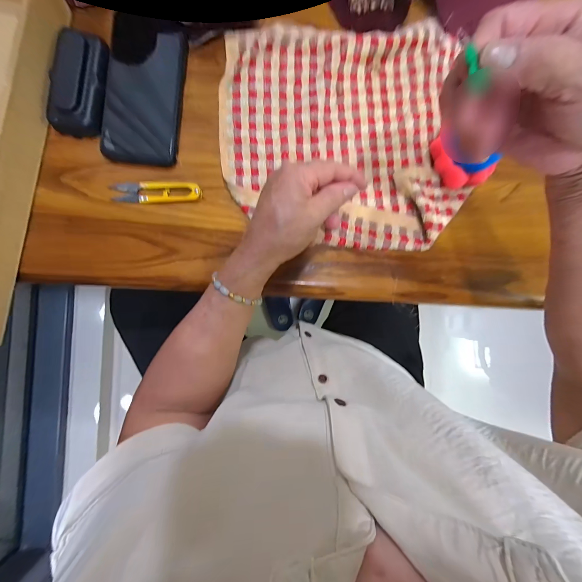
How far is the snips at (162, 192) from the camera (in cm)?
29.6
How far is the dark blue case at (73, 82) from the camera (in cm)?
28.3
